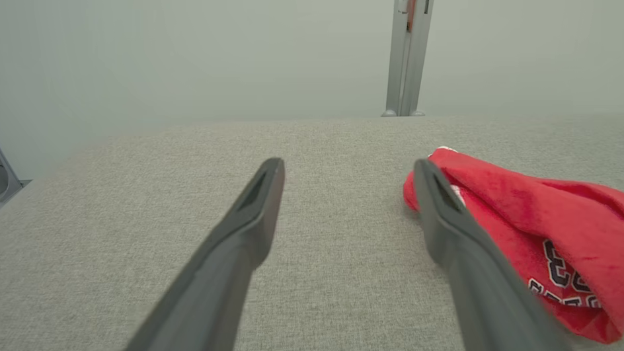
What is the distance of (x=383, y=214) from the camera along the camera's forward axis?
0.29 metres

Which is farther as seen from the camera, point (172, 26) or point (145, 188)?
point (172, 26)

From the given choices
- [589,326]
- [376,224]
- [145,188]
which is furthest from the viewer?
[145,188]

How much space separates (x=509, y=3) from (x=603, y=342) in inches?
26.74

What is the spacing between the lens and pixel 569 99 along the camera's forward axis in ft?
2.41

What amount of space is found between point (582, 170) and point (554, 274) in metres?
0.21

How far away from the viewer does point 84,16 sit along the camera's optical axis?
65.6cm

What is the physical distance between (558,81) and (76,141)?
3.898 ft

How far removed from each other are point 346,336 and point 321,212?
0.11 metres

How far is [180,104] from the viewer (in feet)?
2.52

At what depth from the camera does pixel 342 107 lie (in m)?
0.77

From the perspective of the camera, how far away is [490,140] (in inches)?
15.26

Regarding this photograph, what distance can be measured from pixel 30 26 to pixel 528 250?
93.0 cm

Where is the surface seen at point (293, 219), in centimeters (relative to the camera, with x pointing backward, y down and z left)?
(-28.9, 3.8, 1.6)

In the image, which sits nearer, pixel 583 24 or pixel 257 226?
pixel 257 226

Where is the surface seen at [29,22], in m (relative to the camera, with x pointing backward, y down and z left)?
(-0.662, -0.314, 0.582)

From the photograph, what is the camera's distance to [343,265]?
249 mm

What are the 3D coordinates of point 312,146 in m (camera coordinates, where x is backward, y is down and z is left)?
(-0.391, -0.036, -0.001)

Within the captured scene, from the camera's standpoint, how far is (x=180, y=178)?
0.35 meters

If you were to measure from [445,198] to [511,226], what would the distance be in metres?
0.16

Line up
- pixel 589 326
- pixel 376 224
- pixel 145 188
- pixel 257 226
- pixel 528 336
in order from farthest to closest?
pixel 145 188
pixel 376 224
pixel 589 326
pixel 257 226
pixel 528 336

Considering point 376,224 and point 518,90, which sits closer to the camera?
point 376,224

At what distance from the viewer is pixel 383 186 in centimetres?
31.8
